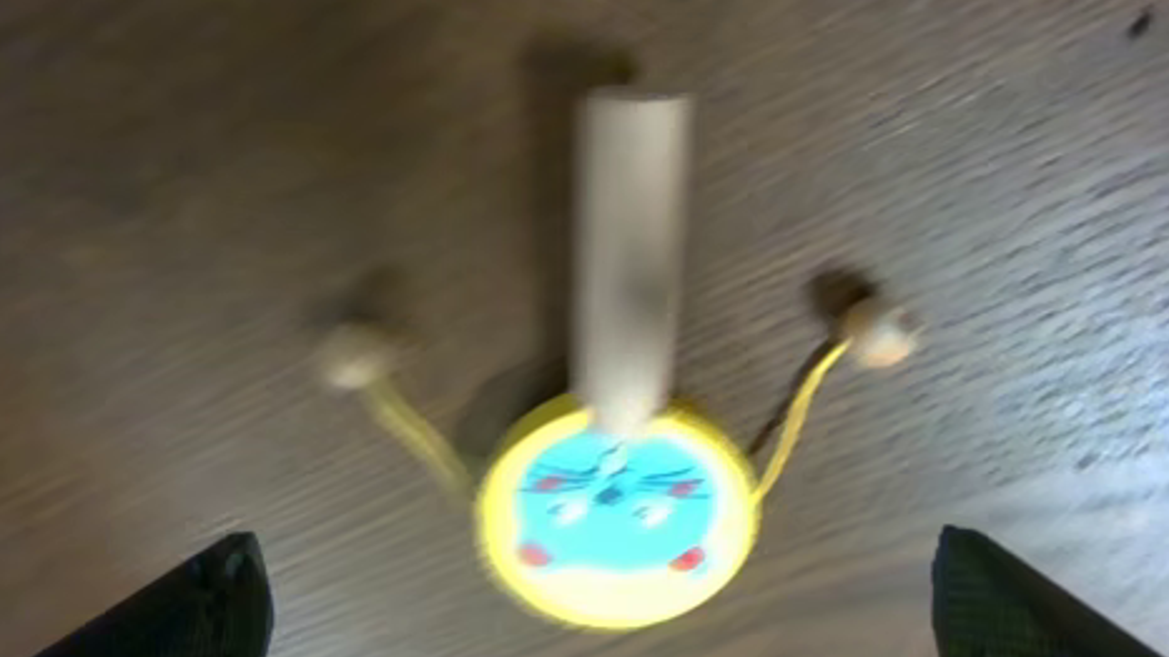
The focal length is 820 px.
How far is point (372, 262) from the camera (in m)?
0.147
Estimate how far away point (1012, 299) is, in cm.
14.3
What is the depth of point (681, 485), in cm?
14.4
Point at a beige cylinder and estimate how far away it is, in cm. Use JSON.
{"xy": [633, 121], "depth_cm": 12.8}
